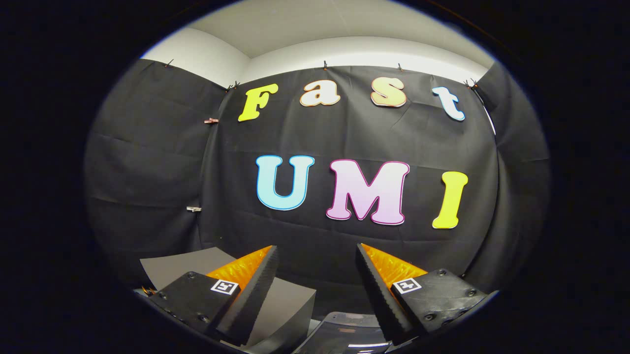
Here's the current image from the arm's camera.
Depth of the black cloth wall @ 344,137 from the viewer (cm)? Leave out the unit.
73.1
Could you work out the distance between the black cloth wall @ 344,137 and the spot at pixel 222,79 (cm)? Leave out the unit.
125.3
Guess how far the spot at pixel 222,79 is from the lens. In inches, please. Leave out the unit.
35.4
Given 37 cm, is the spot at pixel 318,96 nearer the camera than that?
no
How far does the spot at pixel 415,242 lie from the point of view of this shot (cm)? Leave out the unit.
59.0
